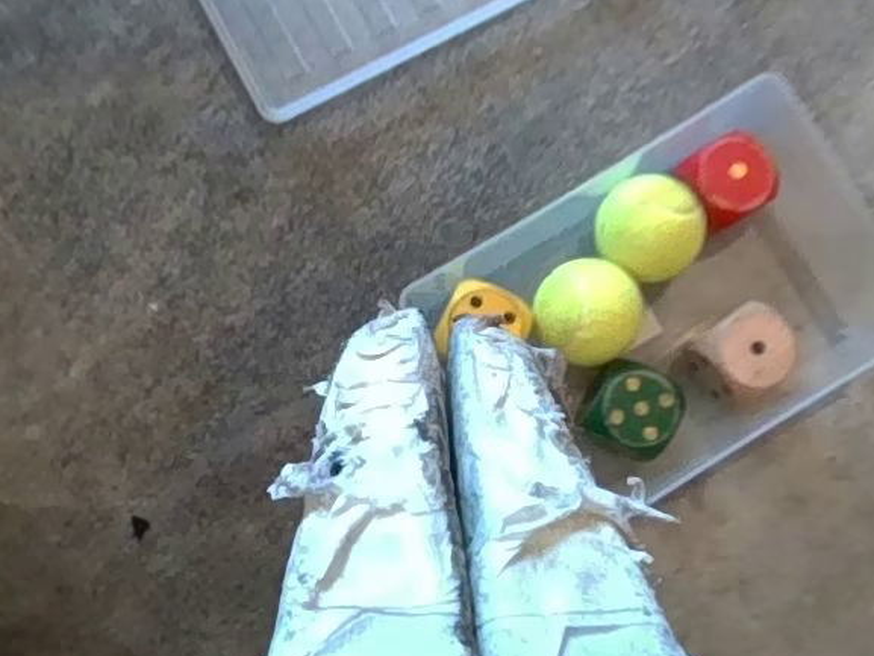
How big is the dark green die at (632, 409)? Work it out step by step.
Physical size: about 5.3 cm
Endpoints: (594, 390), (674, 430)
Apparent size = sqrt((674 - 594)^2 + (430 - 390)^2) = 89 px
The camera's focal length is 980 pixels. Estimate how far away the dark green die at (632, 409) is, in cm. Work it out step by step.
Distance from the camera = focal length * physical size / apparent size = 980 * 5.3 / 89 = 58.4 cm
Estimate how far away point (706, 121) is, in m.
0.578
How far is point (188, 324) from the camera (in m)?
0.639
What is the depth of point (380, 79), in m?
0.650
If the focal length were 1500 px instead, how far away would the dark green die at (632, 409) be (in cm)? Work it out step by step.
Distance from the camera = focal length * physical size / apparent size = 1500 * 5.3 / 89 = 89.3 cm
